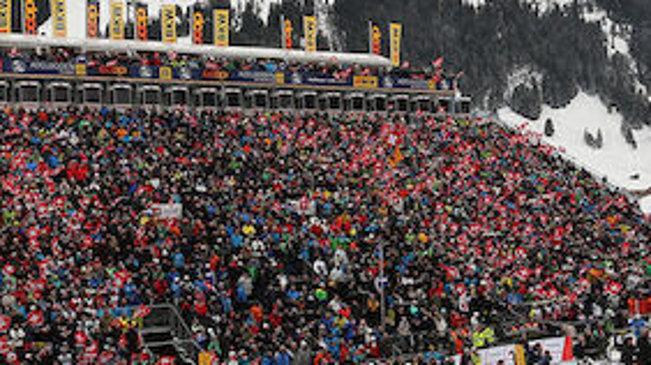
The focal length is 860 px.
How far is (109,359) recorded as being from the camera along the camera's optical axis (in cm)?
2050

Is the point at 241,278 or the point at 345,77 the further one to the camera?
the point at 345,77

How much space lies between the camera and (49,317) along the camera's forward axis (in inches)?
869

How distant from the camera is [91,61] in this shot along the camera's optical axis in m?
42.1

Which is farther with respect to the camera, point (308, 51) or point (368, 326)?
point (308, 51)

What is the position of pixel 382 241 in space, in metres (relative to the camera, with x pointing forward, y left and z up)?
(29.78, -1.97, -2.03)

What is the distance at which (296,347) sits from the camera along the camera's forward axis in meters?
23.8

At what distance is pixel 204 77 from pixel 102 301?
19870mm

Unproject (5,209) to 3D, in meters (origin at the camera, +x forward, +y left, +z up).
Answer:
(26.88, 9.84, -0.79)

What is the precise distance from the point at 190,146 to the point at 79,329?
1511 centimetres

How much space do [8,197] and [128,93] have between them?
44.5 ft

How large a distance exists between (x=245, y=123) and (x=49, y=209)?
1332cm

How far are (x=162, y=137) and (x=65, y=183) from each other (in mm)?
6462

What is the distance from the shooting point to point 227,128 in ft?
126

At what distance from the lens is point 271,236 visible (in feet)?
94.0

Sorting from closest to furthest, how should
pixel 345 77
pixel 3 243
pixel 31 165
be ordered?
pixel 3 243, pixel 31 165, pixel 345 77

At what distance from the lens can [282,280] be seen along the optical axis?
26285mm

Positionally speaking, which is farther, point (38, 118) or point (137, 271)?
point (38, 118)

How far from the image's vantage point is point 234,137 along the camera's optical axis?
122ft

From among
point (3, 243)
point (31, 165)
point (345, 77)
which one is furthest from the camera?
point (345, 77)

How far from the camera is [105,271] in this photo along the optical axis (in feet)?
82.8

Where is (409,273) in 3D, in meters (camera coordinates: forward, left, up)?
(29.21, -2.87, -3.08)

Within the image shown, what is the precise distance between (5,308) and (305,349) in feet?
25.5
